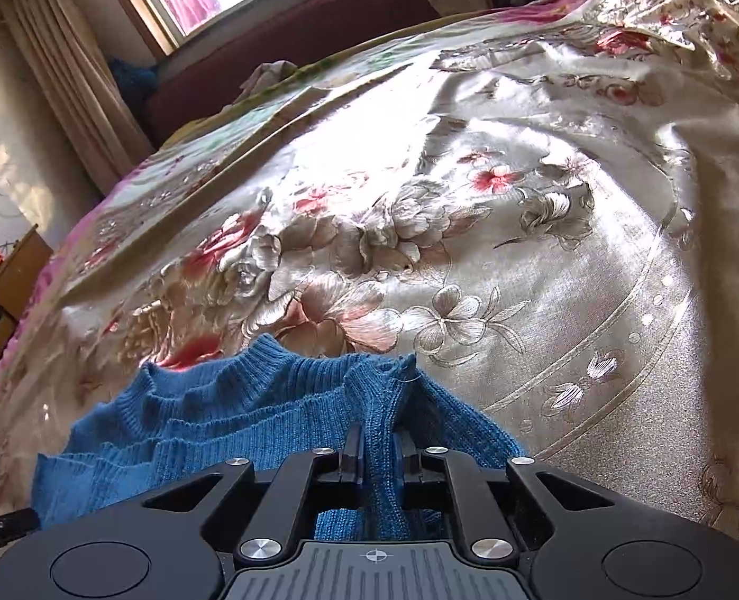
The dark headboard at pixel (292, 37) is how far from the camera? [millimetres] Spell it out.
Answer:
one thousand five hundred sixty-four millimetres
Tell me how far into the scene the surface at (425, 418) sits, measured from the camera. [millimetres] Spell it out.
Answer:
one hundred thirty-six millimetres
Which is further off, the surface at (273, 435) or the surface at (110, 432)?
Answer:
the surface at (110, 432)
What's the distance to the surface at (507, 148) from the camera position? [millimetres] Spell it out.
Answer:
two hundred eighty-five millimetres
